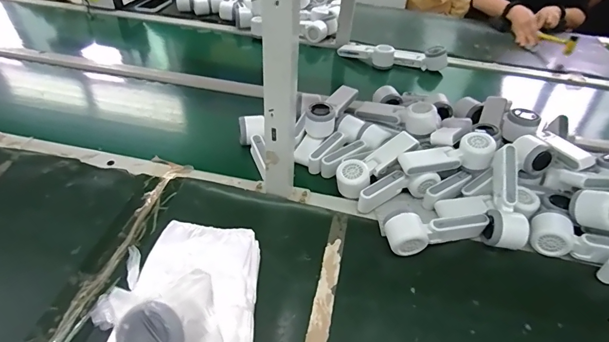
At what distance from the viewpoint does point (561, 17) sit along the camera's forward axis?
1.378m

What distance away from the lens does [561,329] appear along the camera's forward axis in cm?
53.0

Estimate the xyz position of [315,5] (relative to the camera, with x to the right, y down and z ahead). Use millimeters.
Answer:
(37, -565, 1304)

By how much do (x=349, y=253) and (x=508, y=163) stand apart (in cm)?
30.0

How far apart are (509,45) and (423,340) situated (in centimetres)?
117.7

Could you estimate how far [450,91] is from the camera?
1.708 m

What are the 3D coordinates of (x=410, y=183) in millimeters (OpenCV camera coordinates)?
(189, 22, 680)

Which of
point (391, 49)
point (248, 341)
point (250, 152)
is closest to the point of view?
point (248, 341)

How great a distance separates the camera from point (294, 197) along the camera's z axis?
2.240ft

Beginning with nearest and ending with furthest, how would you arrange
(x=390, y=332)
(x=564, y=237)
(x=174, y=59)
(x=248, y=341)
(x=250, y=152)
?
(x=248, y=341) → (x=390, y=332) → (x=564, y=237) → (x=250, y=152) → (x=174, y=59)

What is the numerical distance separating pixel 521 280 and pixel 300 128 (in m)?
0.469

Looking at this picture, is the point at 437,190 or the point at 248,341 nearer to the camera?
the point at 248,341

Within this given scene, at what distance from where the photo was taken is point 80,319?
49.5 cm

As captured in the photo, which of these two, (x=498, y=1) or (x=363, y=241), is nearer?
(x=363, y=241)

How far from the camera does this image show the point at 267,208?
2.128 ft

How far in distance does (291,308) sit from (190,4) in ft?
3.767

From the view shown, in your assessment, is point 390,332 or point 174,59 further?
point 174,59

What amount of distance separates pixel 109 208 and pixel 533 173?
727 millimetres

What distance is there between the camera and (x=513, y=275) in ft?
1.984

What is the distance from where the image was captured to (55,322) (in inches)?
19.57

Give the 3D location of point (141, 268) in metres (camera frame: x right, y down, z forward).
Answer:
(-0.221, 0.132, 0.520)

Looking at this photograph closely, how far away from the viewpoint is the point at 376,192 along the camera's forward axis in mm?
649

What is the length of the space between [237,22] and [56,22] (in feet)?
2.976
